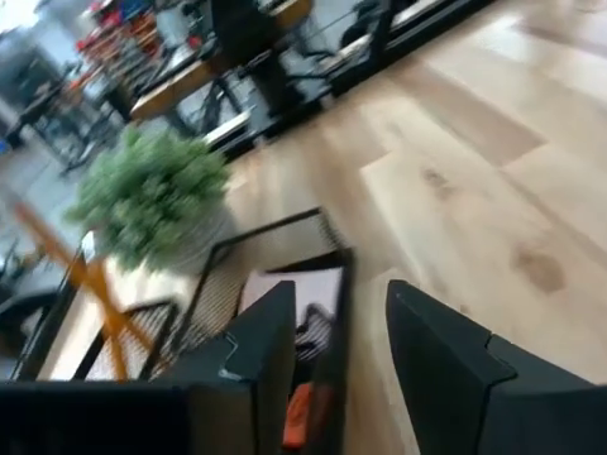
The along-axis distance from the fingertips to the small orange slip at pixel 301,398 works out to 8 cm.
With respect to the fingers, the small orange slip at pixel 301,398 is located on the left.
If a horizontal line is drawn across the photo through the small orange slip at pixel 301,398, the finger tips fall above it.
